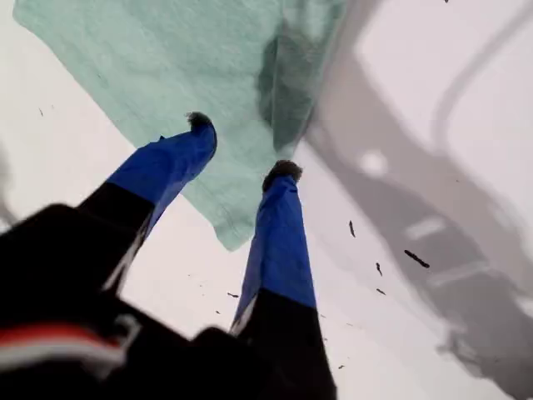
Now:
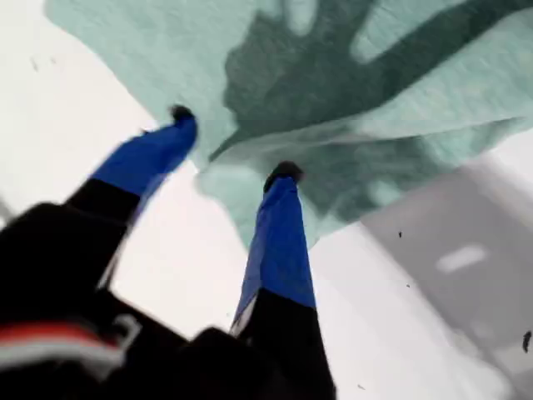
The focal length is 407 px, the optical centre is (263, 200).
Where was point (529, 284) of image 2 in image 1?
[336, 170]
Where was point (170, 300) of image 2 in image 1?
[145, 272]
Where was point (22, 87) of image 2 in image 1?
[30, 126]
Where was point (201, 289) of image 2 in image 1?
[164, 253]
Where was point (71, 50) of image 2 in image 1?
[60, 90]
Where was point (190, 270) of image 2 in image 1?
[154, 238]
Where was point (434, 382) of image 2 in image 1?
[317, 271]
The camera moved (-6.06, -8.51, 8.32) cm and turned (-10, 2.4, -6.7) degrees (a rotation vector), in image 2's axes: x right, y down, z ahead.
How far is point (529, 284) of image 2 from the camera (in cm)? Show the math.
In image 1: (336, 170)
Lens distortion: small
Without the rotation = (336, 170) rotated by (10, -2.4, 6.7) degrees = (327, 106)
Shift in x = 327 - 529 = -202 px
Pixels from centre = 327 - 263 = 64 px
Depth = (focal length * move right - pixels from centre * move ahead) / shift = (407 * (-6.06) - 64 * 8.32) / (-202) = (-2466.42 - 532.48) / (-202) = -2998.9 / (-202) = 14.8 cm
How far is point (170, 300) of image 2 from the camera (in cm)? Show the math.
In image 1: (145, 272)
Lens distortion: small
Without the rotation = (145, 272) rotated by (10, -2.4, 6.7) degrees = (124, 186)
Shift in y = 186 - 300 = -114 px
Pixels from centre = 186 - 200 = -14 px
Depth = (focal length * move down - pixels from centre * move ahead) / shift = (407 * (-8.51) - (-14) * 8.32) / (-114) = (-3463.57 - (-116.48)) / (-114) = -3347.09 / (-114) = 29.4 cm
